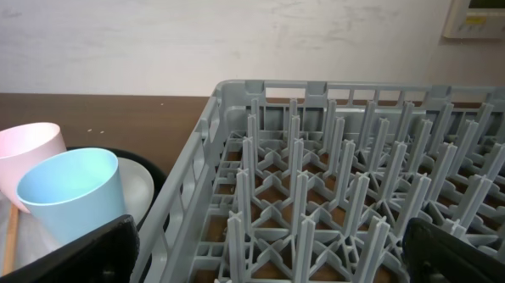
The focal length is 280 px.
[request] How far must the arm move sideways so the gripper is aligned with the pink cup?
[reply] 244 mm to the left
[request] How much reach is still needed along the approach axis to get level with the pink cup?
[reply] 158 mm
